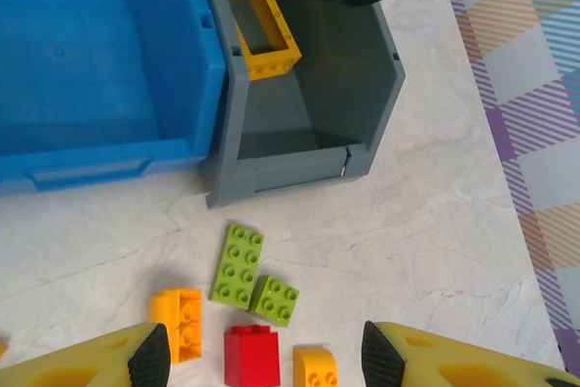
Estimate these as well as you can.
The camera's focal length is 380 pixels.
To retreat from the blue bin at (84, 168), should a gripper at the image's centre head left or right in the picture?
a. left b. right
b. right
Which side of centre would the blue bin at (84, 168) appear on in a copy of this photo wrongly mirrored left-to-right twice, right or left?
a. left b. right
a. left
